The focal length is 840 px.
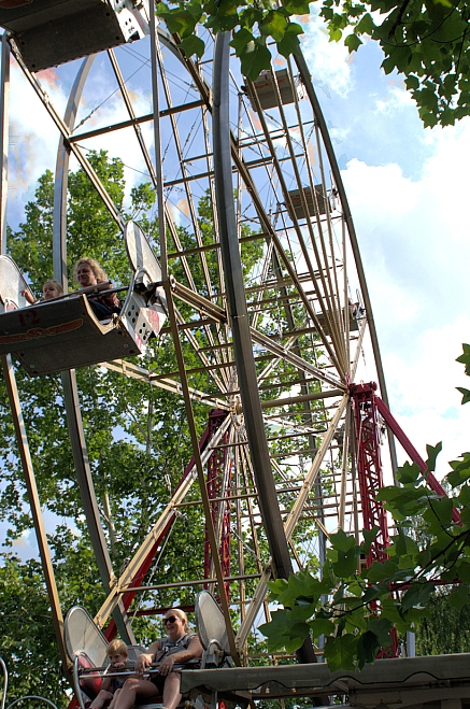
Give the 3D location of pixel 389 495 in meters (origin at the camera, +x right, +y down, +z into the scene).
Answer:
(0.66, 0.60, 3.56)

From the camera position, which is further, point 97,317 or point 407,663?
point 97,317

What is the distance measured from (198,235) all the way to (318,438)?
8.02 metres

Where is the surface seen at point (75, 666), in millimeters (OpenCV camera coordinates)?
(-1385, 2713, 7132)

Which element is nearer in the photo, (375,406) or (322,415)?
(375,406)

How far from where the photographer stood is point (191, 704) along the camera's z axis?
6592 millimetres

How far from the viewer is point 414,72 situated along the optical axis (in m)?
4.87

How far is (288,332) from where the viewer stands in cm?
1096

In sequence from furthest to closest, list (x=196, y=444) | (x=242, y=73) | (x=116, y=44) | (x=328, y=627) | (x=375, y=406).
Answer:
(x=375, y=406) → (x=116, y=44) → (x=196, y=444) → (x=242, y=73) → (x=328, y=627)

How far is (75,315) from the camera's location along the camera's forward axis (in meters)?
7.47

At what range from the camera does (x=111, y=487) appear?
18009 mm

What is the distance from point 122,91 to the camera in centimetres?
982

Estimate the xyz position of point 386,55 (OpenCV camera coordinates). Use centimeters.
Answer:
(81, -159, 464)

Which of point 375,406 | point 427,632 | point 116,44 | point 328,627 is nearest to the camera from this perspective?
point 328,627

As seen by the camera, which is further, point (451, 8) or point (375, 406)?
point (375, 406)

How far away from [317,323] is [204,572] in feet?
14.5

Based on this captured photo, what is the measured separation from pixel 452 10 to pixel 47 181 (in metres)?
18.8

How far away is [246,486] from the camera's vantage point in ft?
44.2

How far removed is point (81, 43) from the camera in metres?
8.83

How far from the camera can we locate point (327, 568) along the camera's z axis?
339cm

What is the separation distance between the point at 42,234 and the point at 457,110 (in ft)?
50.4

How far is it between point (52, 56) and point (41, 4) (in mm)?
571

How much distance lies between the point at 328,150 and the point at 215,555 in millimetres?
7359
